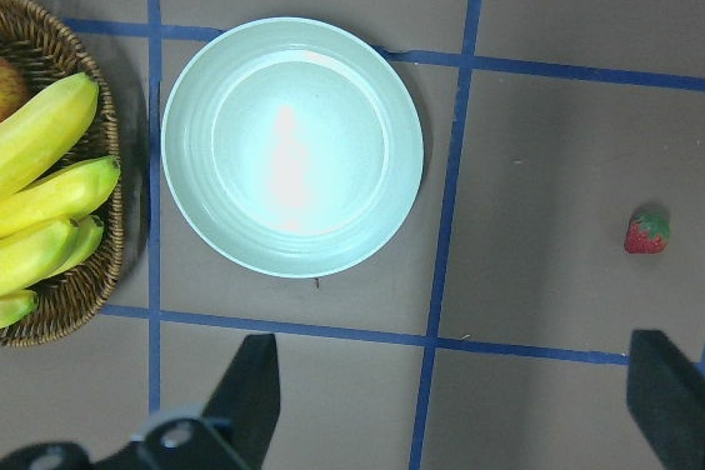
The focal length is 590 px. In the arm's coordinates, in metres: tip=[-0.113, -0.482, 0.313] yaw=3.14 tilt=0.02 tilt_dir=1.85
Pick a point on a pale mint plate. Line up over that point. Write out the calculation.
Pale mint plate: at (293, 136)
Where the gripper would land: (430, 163)
Offset right in the picture ≈ -0.106 m
Offset up in the picture ≈ 0.023 m
Picture right, in the arm's axes = (cos(yaw), sin(yaw)) = (cos(3.14), sin(3.14)) = (-1.000, 0.002)
Picture up, in the arm's axes = (-sin(yaw), cos(yaw)) = (-0.002, -1.000)
Move = offset right × picture right + offset up × picture up = -0.106 × (-1.000, 0.002) + 0.023 × (-0.002, -1.000) = (0.106, -0.023) m
Target = tip + move = (-0.113, -0.482) + (0.106, -0.023) = (-0.007, -0.505) m
Length of the move = √(0.106² + (-0.023)²) = 0.108 m
Lined up already (within 0.02 m)? 0.108 ≥ 0.02, so no
